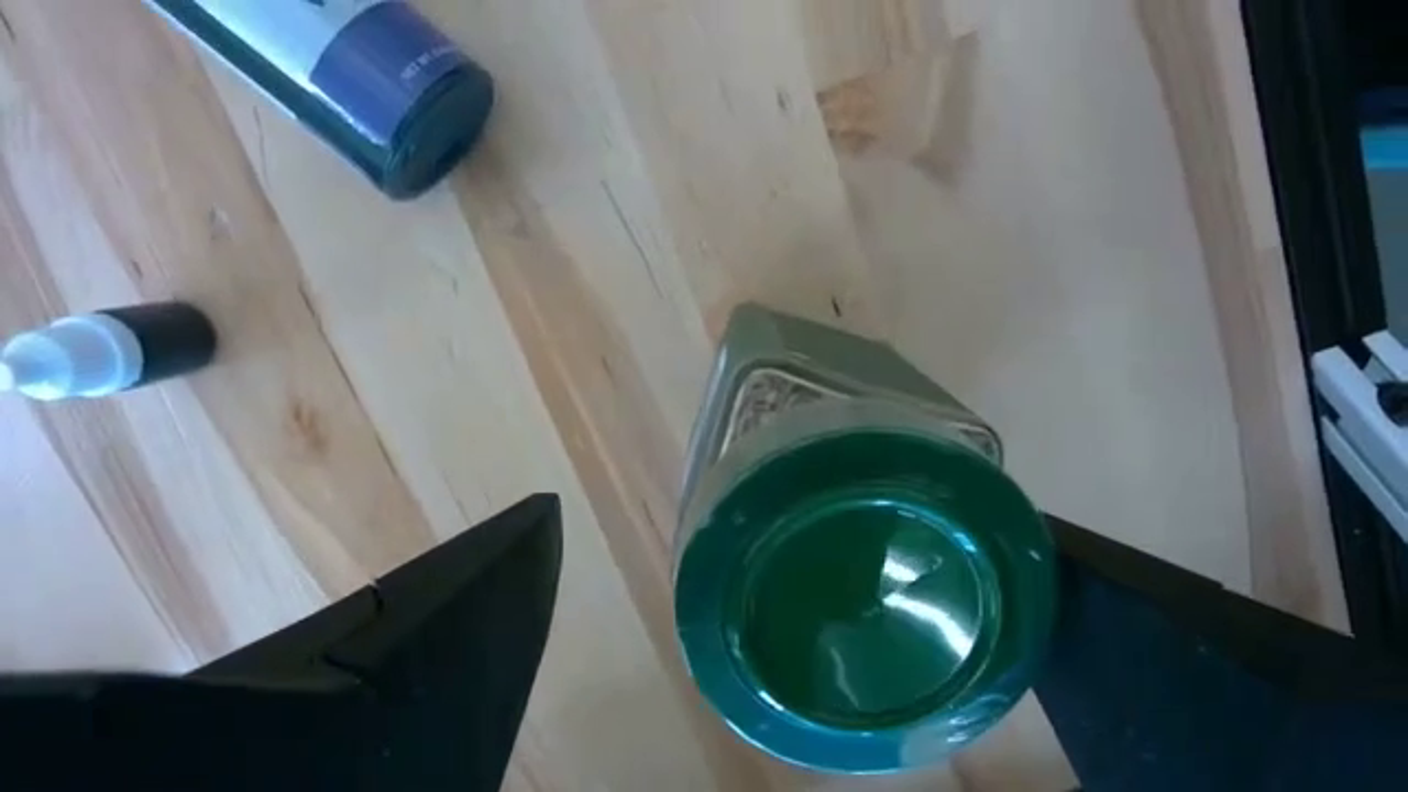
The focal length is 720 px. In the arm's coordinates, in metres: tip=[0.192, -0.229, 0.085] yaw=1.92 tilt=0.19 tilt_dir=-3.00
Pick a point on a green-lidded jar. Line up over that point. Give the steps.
Green-lidded jar: at (865, 599)
Going straight down, the gripper lands at: (776, 528)
Offset right in the image ≈ 0.005 m
Offset up in the image ≈ 0.003 m
Image right, in the arm's axes = (cos(yaw), sin(yaw)) = (cos(1.92), sin(1.92)) = (-0.342, 0.940)
Image up, in the arm's axes = (-sin(yaw), cos(yaw)) = (-0.940, -0.342)
Move = offset right × image right + offset up × image up = 0.005 × (-0.342, 0.940) + 0.003 × (-0.940, -0.342) = (-0.005, 0.004) m
Target = tip + move = (0.192, -0.229) + (-0.005, 0.004) = (0.187, -0.225) m
Length of the move = √((-0.005)² + 0.004²) = 0.006 m
Already lined up (within 0.02 m)? 0.006 < 0.02, so yes
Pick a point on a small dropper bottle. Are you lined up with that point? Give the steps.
Small dropper bottle: at (100, 350)
Going straight down, the gripper lands at: (776, 528)
Offset right in the image ≈ -0.142 m
Offset up in the image ≈ 0.025 m
Image right, in the arm's axes = (cos(yaw), sin(yaw)) = (cos(1.92), sin(1.92)) = (-0.342, 0.940)
Image up, in the arm's axes = (-sin(yaw), cos(yaw)) = (-0.940, -0.342)
Move = offset right × image right + offset up × image up = -0.142 × (-0.342, 0.940) + 0.025 × (-0.940, -0.342) = (0.025, -0.142) m
Target = tip + move = (0.192, -0.229) + (0.025, -0.142) = (0.217, -0.371) m
Length of the move = √(0.025² + (-0.142)²) = 0.144 m
Lined up (within 0.02 m)? 0.144 ≥ 0.02, so no
